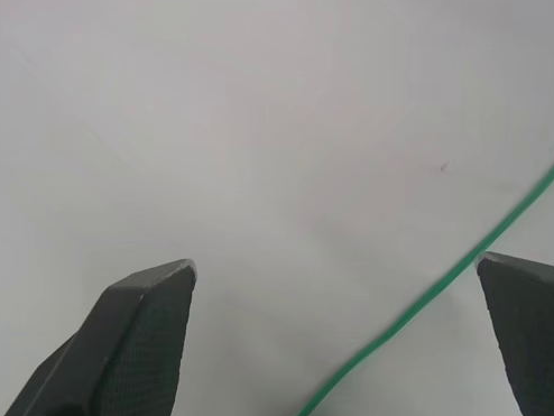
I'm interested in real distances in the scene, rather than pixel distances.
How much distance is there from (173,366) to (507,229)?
100mm

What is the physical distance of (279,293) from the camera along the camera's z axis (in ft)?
0.44

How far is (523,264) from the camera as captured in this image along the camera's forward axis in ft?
0.27

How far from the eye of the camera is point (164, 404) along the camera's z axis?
80mm

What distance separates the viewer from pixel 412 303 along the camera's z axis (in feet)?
0.41

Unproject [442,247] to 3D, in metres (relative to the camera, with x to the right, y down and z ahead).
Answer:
(0.049, 0.012, 0.128)

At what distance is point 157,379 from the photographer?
76 mm

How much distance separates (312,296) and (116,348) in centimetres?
7.8

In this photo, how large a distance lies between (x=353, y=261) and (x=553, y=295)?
0.07m

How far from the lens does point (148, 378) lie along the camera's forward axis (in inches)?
2.83

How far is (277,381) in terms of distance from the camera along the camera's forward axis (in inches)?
4.89

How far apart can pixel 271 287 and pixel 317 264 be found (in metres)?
0.02

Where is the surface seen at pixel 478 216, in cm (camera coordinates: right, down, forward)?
(6.0, 0.3, 12.9)

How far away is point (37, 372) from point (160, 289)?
2.3cm

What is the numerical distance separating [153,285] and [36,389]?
2.3cm

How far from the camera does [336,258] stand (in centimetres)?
13.6

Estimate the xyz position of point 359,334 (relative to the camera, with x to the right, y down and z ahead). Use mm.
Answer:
(24, 36, 124)

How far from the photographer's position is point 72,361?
0.199ft
